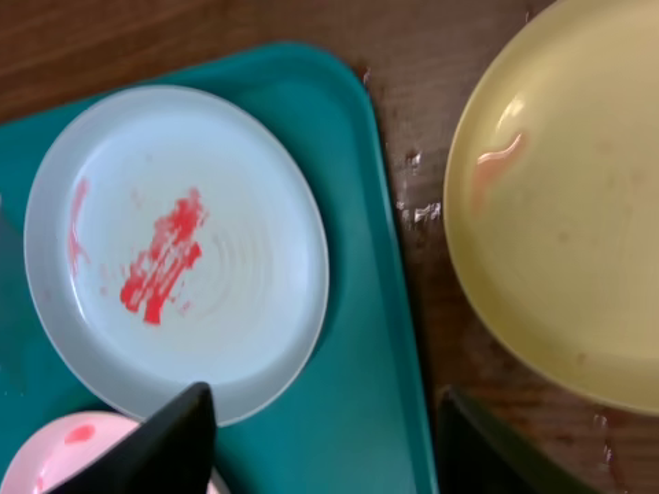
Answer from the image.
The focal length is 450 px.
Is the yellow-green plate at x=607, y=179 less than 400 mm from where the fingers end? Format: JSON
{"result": true}
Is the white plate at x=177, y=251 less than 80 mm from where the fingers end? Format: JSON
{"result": false}
